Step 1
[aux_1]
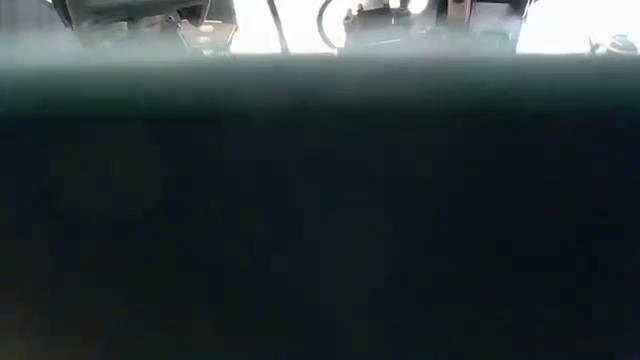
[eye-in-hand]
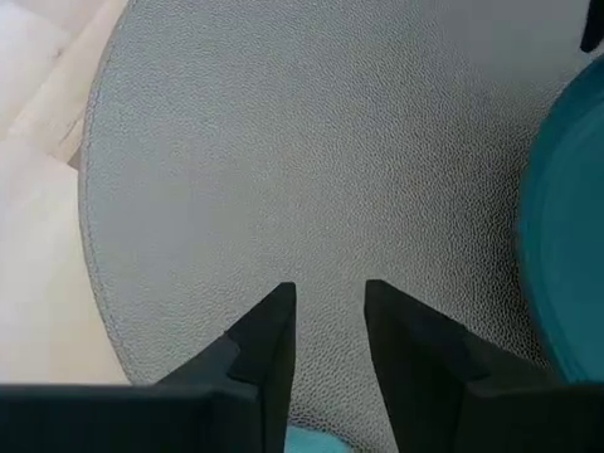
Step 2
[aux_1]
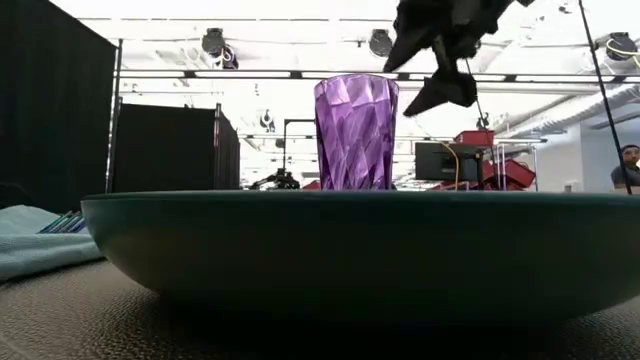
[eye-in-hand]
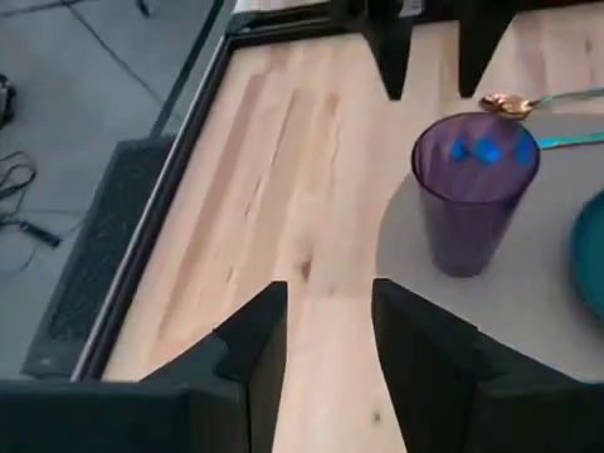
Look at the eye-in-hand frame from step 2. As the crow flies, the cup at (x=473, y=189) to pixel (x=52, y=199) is 223 centimeters.
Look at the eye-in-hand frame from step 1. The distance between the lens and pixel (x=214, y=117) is 19 centimeters.
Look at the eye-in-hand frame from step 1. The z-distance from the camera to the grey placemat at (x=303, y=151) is 19 centimeters.
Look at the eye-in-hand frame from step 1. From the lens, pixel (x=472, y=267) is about 18 centimeters away.
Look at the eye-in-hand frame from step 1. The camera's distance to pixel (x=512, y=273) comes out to 18 centimeters.
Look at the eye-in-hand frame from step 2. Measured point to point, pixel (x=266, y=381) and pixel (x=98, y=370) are 49 centimeters apart.
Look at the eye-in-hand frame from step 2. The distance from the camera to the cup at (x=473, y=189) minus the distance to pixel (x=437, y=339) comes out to 27 centimeters.
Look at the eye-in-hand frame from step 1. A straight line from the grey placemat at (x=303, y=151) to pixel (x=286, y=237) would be 4 centimeters long.
